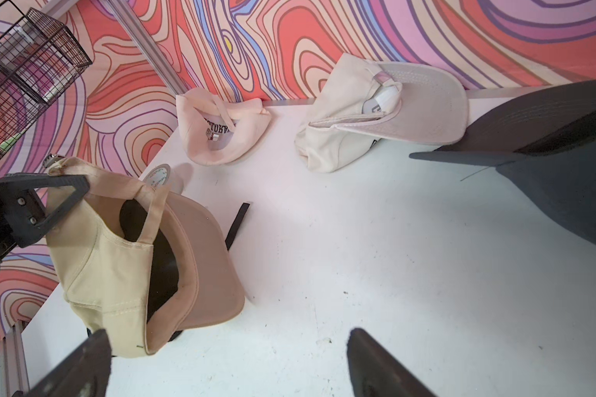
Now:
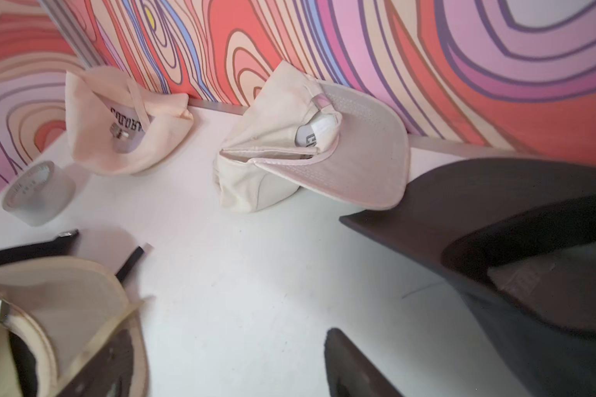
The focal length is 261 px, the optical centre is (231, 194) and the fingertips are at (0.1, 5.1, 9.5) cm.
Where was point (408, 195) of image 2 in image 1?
[469, 133]
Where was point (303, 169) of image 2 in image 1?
[374, 126]
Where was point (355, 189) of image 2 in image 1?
[421, 134]
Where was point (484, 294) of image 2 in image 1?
[511, 157]
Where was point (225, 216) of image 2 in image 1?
[313, 176]
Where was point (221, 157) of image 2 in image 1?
[309, 128]
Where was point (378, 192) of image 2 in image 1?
[441, 134]
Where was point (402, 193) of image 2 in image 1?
[463, 132]
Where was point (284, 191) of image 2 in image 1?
[358, 151]
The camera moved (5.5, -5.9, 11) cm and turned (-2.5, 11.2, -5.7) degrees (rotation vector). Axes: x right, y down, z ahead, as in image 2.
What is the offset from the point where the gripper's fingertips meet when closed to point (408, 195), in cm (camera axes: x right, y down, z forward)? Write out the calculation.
Match in image 1: (469, 133)
Lens distortion: small, but non-square pixels can throw off triangulation
Estimated depth: about 25.2 cm
Right of the camera = (x - centre x) * depth / focal length = (408 - 231) * 25.2 / 261 = 17.1 cm
Down from the camera = (y - centre y) * depth / focal length = (195 - 194) * 25.2 / 261 = 0.1 cm
From the fingertips = (right, down, depth) - fingertips = (17.1, 0.1, 25.2) - (0.1, 5.1, 9.5) = (17.0, -5.0, 15.7) cm
Between the fingers? no
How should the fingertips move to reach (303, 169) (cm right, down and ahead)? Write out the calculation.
Match in image 1: (374, 126)
Lens distortion: small, but non-square pixels can throw off triangulation
Estimated depth: about 25.4 cm
Right of the camera = (x - centre x) * depth / focal length = (303 - 231) * 25.4 / 261 = 7.0 cm
Down from the camera = (y - centre y) * depth / focal length = (169 - 194) * 25.4 / 261 = -2.4 cm
From the fingertips = (right, down, depth) - fingertips = (7.0, -2.4, 25.4) - (0.1, 5.1, 9.5) = (6.9, -7.5, 15.9) cm
Between the fingers? no
